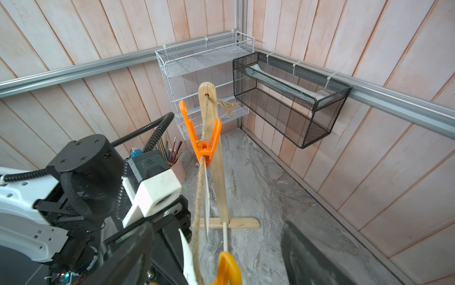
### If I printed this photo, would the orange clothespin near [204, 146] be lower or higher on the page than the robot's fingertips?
In the photo, the orange clothespin near [204, 146] appears higher than the robot's fingertips.

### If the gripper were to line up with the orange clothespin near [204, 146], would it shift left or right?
Pretty sure it's left.

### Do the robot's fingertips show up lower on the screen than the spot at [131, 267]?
No.

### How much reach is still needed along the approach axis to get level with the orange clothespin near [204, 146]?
8.0 centimeters along the approach axis.

